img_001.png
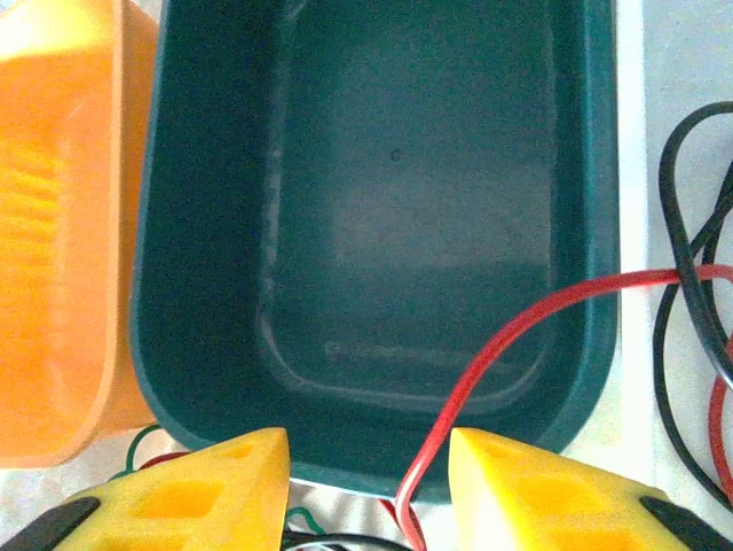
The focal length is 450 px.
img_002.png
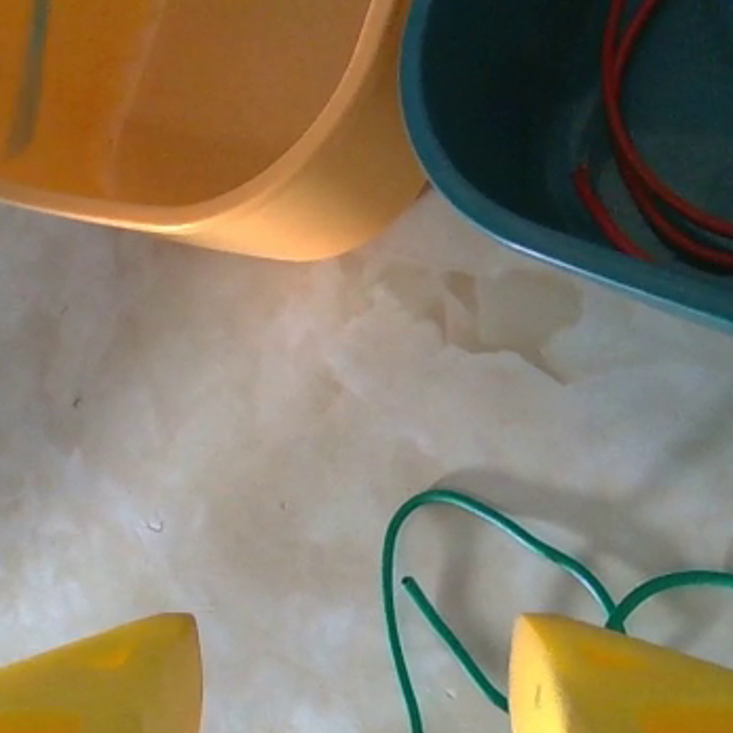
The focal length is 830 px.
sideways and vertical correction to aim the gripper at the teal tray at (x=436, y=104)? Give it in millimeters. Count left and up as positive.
[-17, 42]

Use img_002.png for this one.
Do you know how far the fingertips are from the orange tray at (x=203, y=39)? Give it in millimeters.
253

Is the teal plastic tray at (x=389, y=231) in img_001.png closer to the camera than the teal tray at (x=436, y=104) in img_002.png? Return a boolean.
False

